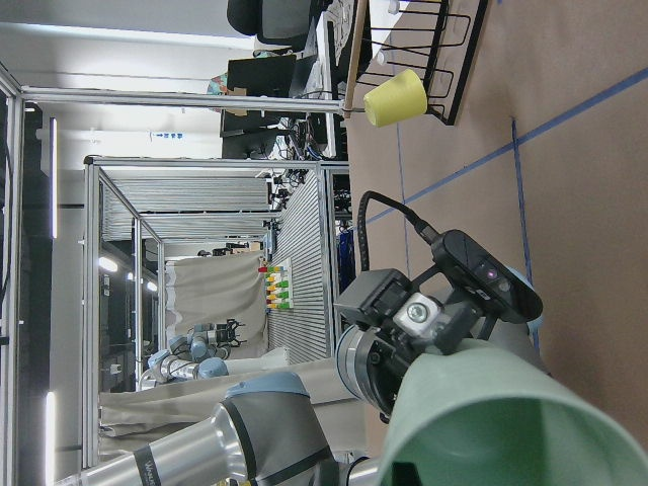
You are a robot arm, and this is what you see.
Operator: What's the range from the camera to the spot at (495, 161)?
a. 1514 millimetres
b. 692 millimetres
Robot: b
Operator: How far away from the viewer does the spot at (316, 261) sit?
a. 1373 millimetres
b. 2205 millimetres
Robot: b
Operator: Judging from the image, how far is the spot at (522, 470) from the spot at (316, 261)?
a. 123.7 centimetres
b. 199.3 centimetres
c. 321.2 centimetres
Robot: b
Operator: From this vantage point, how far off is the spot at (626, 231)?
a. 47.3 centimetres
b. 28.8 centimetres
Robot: a
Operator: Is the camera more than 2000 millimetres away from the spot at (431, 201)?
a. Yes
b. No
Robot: b
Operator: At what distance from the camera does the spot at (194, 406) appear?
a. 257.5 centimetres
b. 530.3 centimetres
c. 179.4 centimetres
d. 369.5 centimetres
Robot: c
